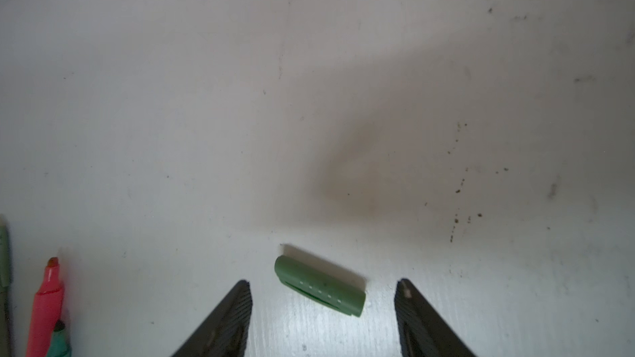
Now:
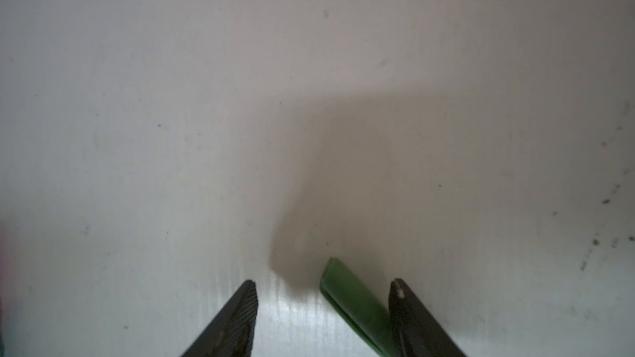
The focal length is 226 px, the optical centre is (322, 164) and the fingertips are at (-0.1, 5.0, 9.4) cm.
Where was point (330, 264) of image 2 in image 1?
[279, 258]
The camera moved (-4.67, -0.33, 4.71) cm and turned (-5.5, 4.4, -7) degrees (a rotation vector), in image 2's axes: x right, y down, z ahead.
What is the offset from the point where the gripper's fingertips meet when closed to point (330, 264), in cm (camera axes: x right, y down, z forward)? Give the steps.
Same point in image 1: (279, 258)
Lens distortion: small
Corrected for the turn = (279, 258) rotated by (5.5, -4.4, 7) degrees = (253, 228)
Disparity in x = 253 - 330 = -77 px
Pixels from centre = 253 - 322 = -69 px
Depth = (focal length * move right - pixels from centre * move ahead) / disparity = (226 * (-4.67) - (-69) * 4.71) / (-77) = (-1055.42 - (-324.99)) / (-77) = -730.43 / (-77) = 9.5 cm
Right of the camera ≈ 0.3 cm
Down from the camera ≈ 4.0 cm
From the fingertips = (right, down, depth) - fingertips = (0.3, 4.0, 9.5) - (-0.1, 5.0, 9.4) = (0.4, -1.0, 0.1) cm
Between the fingers? maybe
